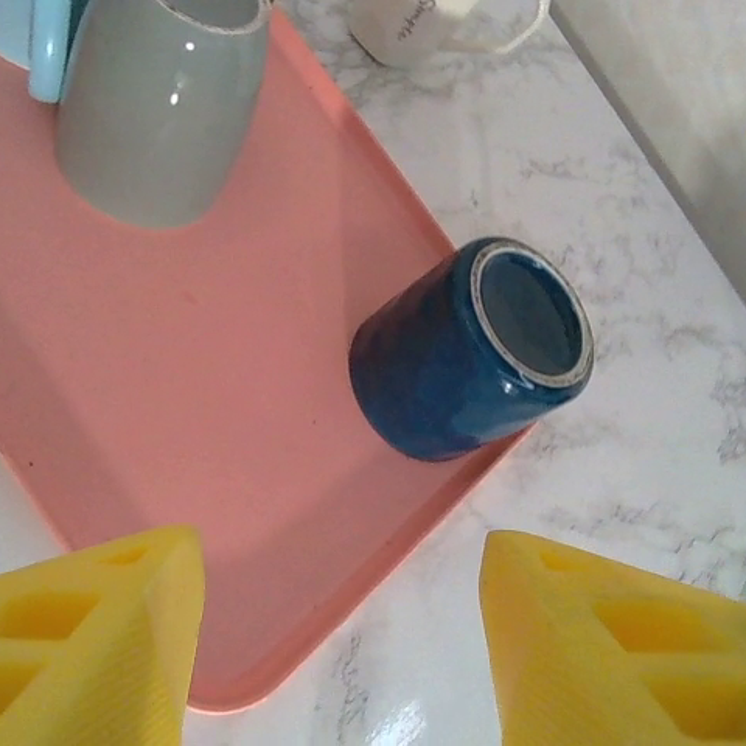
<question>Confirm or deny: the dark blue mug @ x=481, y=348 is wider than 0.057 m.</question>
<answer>yep</answer>
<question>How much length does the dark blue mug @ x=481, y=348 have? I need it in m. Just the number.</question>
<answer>0.115</answer>
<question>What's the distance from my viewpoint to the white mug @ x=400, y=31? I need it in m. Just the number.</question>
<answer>0.399</answer>
